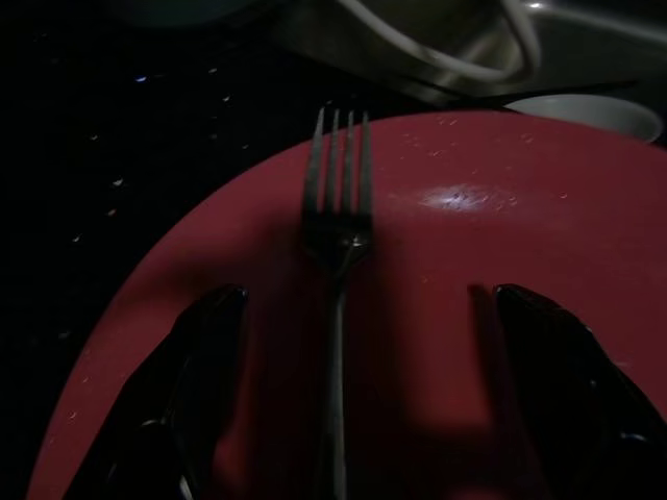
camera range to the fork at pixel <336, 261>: 12.4 centimeters
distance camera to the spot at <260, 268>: 12.7 centimeters
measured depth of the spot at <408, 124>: 14.7 centimeters
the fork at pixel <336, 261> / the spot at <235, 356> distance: 4.2 centimeters
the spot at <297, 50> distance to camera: 22.5 centimeters
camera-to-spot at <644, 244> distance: 11.9 centimeters
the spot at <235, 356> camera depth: 9.5 centimeters
